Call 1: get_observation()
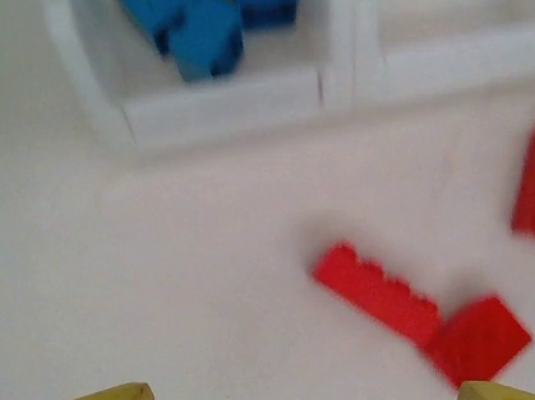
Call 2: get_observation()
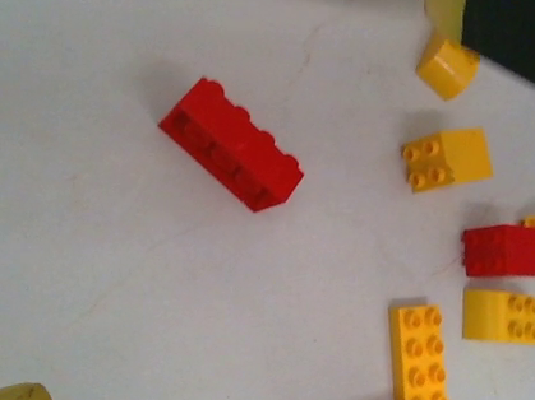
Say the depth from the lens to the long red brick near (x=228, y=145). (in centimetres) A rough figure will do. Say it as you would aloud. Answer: twenty-two centimetres
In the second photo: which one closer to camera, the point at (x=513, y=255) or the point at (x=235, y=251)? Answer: the point at (x=235, y=251)
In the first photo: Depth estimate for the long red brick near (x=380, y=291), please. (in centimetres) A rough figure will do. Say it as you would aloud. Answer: twenty-three centimetres
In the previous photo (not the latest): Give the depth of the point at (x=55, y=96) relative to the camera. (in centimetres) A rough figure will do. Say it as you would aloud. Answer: twenty-seven centimetres
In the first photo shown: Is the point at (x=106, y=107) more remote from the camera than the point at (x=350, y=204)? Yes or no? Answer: no
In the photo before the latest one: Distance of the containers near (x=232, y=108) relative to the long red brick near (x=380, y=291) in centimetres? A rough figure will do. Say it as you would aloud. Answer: eleven centimetres
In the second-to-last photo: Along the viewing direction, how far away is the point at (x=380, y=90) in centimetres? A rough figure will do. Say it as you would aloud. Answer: twenty-four centimetres
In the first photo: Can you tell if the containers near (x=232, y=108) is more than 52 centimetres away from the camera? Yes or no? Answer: no
